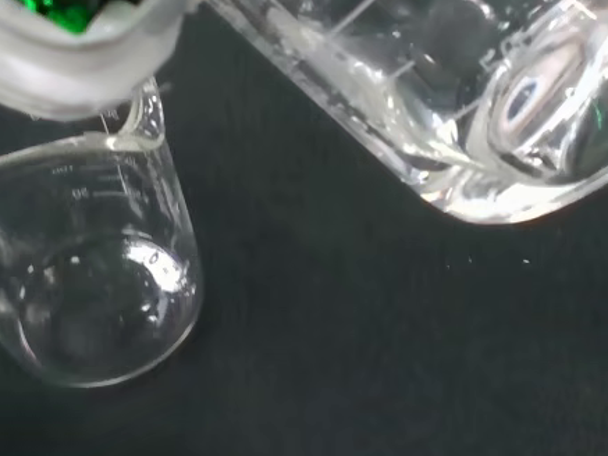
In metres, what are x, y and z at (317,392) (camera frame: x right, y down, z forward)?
(0.004, 0.046, 0.240)

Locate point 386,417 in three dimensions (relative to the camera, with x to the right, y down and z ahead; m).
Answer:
(0.022, 0.051, 0.234)

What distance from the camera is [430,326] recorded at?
25.2 centimetres

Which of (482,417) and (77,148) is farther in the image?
(482,417)

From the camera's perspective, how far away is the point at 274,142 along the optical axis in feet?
0.996

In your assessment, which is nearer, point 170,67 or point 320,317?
point 320,317

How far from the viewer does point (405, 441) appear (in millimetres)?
230

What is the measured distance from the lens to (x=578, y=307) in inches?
9.97

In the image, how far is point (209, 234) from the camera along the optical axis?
278 millimetres

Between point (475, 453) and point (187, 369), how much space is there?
8.2 centimetres

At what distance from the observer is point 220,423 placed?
235 mm

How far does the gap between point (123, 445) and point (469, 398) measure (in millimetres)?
95

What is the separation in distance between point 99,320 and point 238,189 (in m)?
0.072

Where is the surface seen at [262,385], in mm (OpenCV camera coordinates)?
(-12, 45, 242)

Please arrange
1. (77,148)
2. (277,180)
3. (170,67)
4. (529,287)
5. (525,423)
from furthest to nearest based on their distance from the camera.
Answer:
1. (170,67)
2. (277,180)
3. (529,287)
4. (525,423)
5. (77,148)

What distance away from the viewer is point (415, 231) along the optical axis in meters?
0.274

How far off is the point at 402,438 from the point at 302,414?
2.7 cm

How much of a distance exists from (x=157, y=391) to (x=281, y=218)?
2.80 inches

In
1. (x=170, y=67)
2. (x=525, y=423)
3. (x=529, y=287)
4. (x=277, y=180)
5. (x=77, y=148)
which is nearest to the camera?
(x=77, y=148)

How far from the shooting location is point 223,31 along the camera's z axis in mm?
347

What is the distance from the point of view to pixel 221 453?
0.229 meters

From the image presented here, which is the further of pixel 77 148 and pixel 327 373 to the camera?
pixel 327 373
